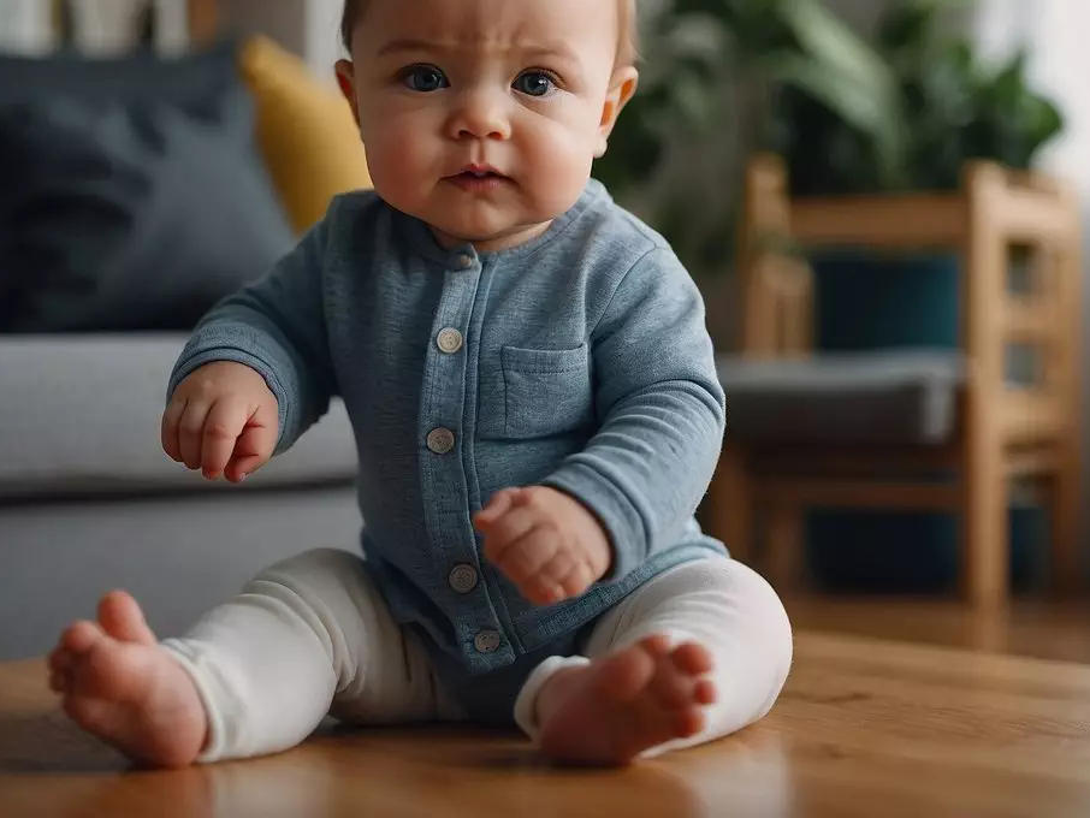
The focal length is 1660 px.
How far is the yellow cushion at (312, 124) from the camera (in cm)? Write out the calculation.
Opposite edges: (250, 37), (322, 217)
Actual size: about 24.6 cm
Apparent size = sqrt((322 - 250)^2 + (217 - 37)^2) = 194 px
Depth = focal length * actual size / apparent size = 1660 * 24.6 / 194 = 210.5 cm
